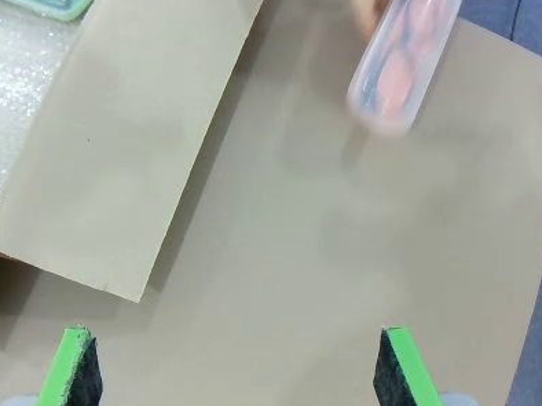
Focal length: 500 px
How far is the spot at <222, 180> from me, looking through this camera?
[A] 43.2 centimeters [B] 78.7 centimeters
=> A
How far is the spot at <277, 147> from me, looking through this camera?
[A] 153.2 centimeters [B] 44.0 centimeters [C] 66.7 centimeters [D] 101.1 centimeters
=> B
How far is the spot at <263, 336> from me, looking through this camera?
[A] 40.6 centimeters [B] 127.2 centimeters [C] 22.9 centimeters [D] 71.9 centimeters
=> A
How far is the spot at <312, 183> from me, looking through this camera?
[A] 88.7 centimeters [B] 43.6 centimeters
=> B
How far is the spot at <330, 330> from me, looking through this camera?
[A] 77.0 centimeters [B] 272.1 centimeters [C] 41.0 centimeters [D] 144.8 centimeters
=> C
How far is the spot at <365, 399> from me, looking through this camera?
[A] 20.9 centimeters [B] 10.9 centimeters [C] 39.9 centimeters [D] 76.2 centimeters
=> C
